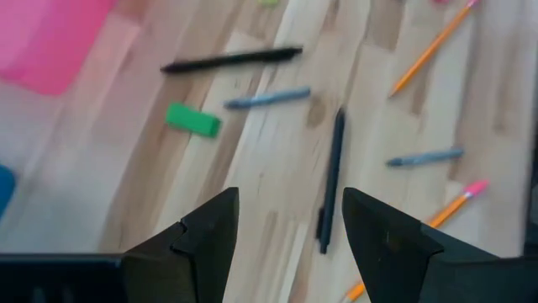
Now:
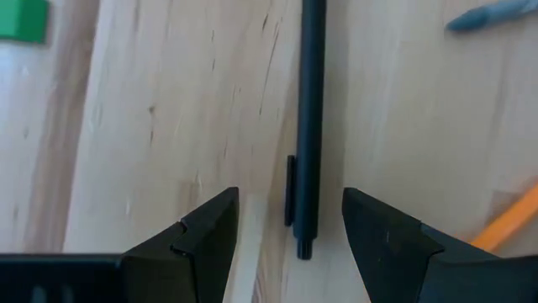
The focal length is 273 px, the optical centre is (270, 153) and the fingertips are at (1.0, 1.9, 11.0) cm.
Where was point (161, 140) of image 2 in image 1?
[263, 190]
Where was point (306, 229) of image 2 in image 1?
[326, 238]
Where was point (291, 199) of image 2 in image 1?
[320, 223]
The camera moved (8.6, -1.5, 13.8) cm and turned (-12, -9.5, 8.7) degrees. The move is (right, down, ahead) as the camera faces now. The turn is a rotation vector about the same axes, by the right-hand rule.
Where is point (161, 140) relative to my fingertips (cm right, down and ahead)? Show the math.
In image 1: (263, 190)
Lens distortion: small
With the camera's turn undone = (263, 190) rotated by (12, 9.5, -8.7) degrees = (310, 130)
Disparity in x = 310 - 161 = 149 px
Pixels from centre = 310 - 270 = 40 px
Depth = (focal length * move right - pixels from centre * move ahead) / disparity = (273 * 8.6 - 40 * 13.8) / 149 = (2347.8 - 552) / 149 = 1795.8 / 149 = 12.1 cm
Right of the camera = (x - centre x) * depth / focal length = (161 - 270) * 12.1 / 273 = -4.8 cm
Down from the camera = (y - centre y) * depth / focal length = (140 - 153) * 12.1 / 273 = -0.6 cm
Offset = (right, down, depth) - fingertips = (-4.8, -0.6, 12.1) - (1.0, 1.9, 11.0) = (-5.8, -2.5, 1.1) cm
Would closing now pinch that exact spot? no
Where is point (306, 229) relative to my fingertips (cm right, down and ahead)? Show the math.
In image 1: (326, 238)
Lens distortion: small
With the camera's turn undone = (326, 238) rotated by (12, 9.5, -8.7) degrees = (380, 168)
Disparity in x = 380 - 306 = 74 px
Pixels from centre = 380 - 270 = 110 px
Depth = (focal length * move right - pixels from centre * move ahead) / disparity = (273 * 8.6 - 110 * 13.8) / 74 = (2347.8 - 1518) / 74 = 829.8 / 74 = 11.2 cm
Right of the camera = (x - centre x) * depth / focal length = (306 - 270) * 11.2 / 273 = 1.5 cm
Down from the camera = (y - centre y) * depth / focal length = (229 - 153) * 11.2 / 273 = 3.1 cm
Offset = (right, down, depth) - fingertips = (1.5, 3.1, 11.2) - (1.0, 1.9, 11.0) = (0.5, 1.2, 0.2) cm
Would closing now pinch that exact spot? maybe
